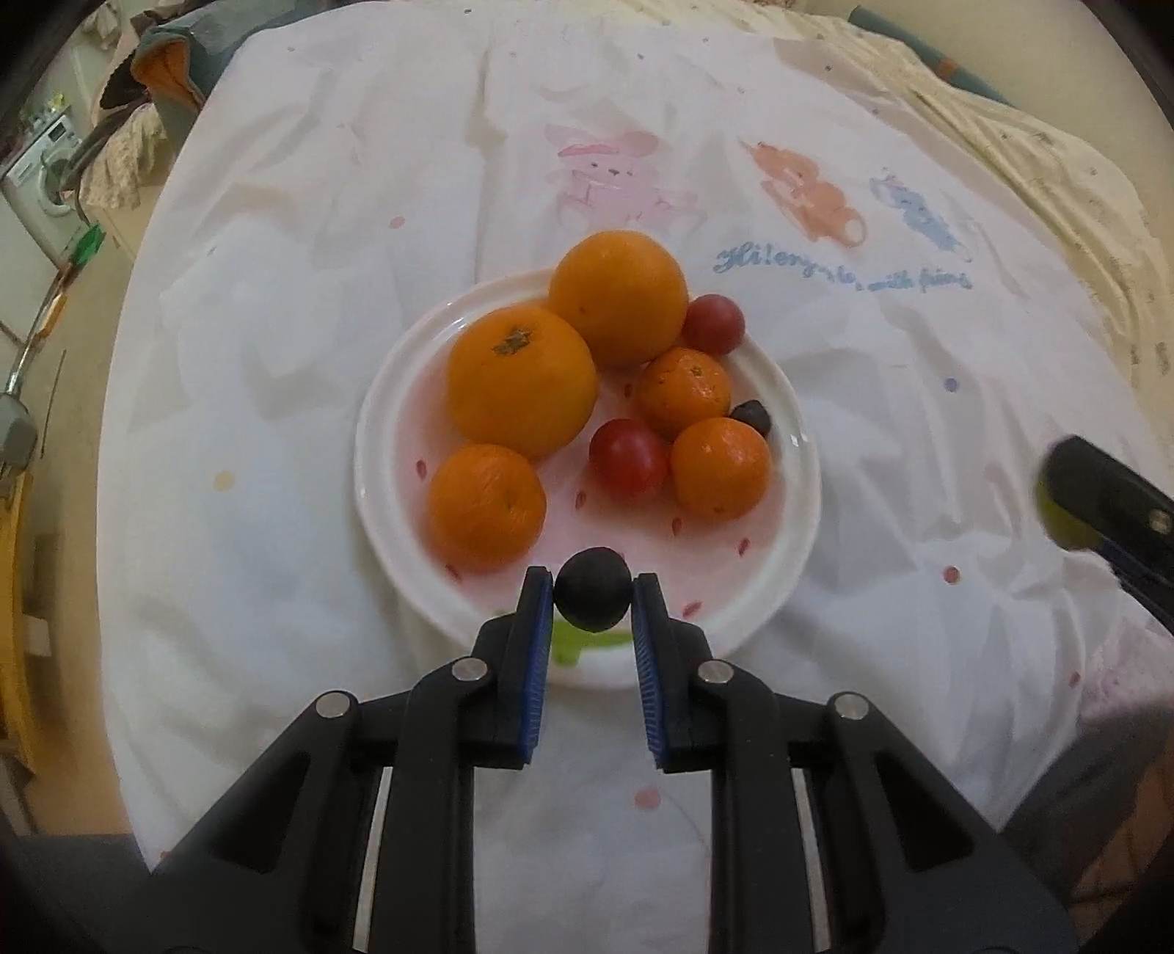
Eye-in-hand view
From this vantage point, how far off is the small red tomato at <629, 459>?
0.175 m.
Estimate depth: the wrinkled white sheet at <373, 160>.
0.245 m.
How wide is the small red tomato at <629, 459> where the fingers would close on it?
0.035 m.
